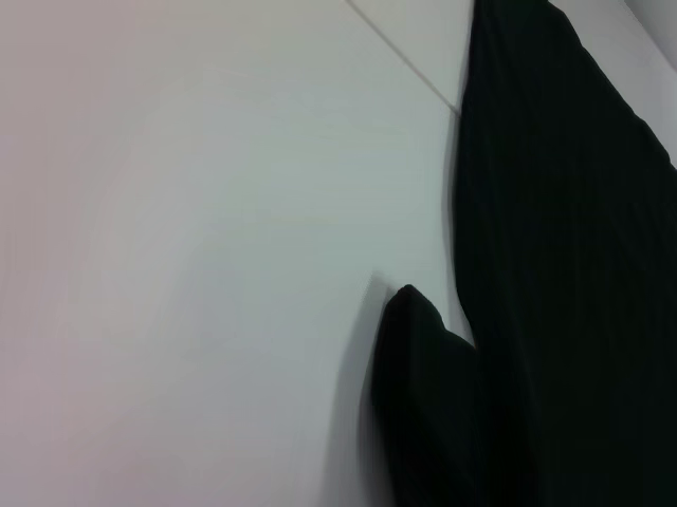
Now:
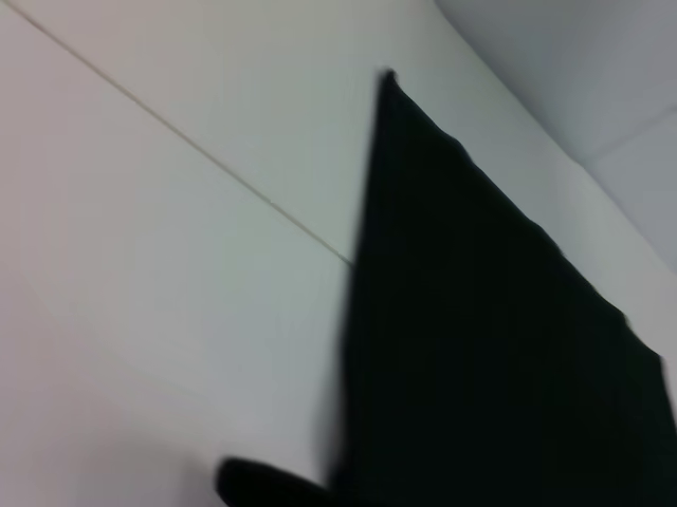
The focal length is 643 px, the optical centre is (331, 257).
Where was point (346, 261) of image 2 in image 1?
[454, 110]
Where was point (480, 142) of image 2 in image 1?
[586, 25]
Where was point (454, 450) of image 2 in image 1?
[564, 325]
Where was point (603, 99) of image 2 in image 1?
out of view
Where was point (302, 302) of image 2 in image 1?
[406, 141]
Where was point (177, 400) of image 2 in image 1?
[277, 209]
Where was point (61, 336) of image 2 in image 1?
[152, 110]
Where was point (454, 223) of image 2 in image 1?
[562, 98]
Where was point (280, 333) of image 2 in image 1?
[384, 167]
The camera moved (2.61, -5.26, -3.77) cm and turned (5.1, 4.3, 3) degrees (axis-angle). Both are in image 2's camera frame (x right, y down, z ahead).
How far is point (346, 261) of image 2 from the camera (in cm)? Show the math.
In image 1: (454, 110)
Lens distortion: small
With the camera's turn undone = (454, 110) rotated by (-5.1, -4.3, -3) degrees = (397, 166)
Parallax in y = 166 - 261 = -95 px
Pixels from centre = 166 - 257 = -91 px
Depth = (focal length * move down - pixels from centre * move ahead) / parallax = (643 * (-5.26) - (-91) * (-3.77)) / (-95) = (-3382.18 - 343.07) / (-95) = -3725.25 / (-95) = 39.2 cm
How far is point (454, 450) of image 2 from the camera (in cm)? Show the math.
In image 1: (564, 325)
Lens distortion: small
With the camera's turn undone = (564, 325) rotated by (-5.1, -4.3, -3) degrees = (518, 370)
Parallax in y = 370 - 450 = -80 px
Pixels from centre = 370 - 257 = 113 px
Depth = (focal length * move down - pixels from centre * move ahead) / parallax = (643 * (-5.26) - 113 * (-3.77)) / (-80) = (-3382.18 - (-426.01)) / (-80) = -2956.17 / (-80) = 37.0 cm
